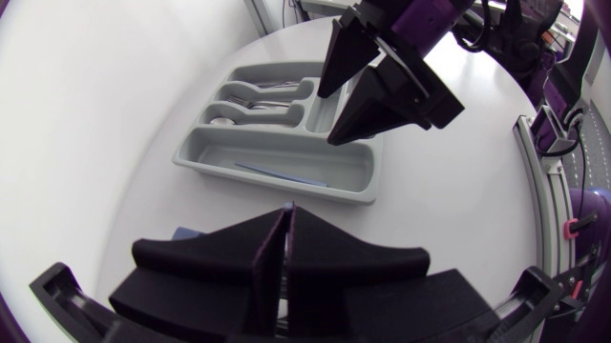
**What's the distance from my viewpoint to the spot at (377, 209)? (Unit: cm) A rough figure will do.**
Looks like 27 cm.

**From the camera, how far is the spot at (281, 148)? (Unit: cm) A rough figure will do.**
Close to 36 cm.

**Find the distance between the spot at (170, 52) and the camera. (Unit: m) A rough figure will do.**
The camera is 0.58 m from the spot at (170, 52).

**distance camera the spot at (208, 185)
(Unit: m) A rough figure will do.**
Roughly 0.38 m from the viewpoint.

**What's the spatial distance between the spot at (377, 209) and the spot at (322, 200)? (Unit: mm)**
I'd say 78 mm.

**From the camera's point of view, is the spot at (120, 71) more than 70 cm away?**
no

